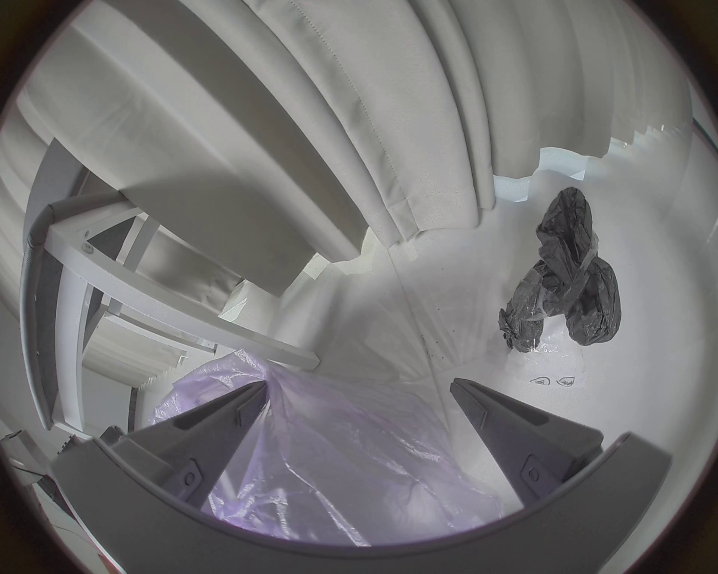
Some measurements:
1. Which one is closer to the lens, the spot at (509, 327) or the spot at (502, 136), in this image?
spot at (509, 327)
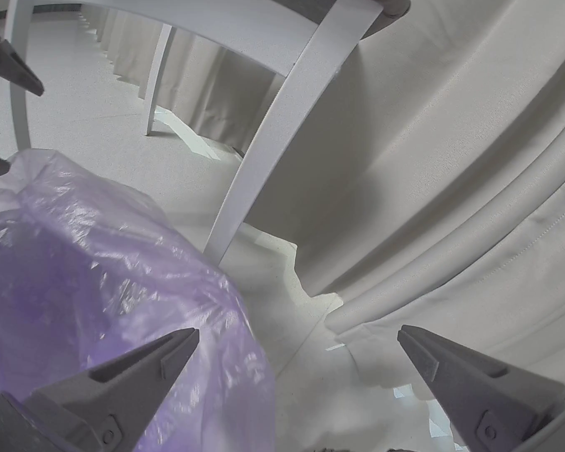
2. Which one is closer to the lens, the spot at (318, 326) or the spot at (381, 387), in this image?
spot at (381, 387)
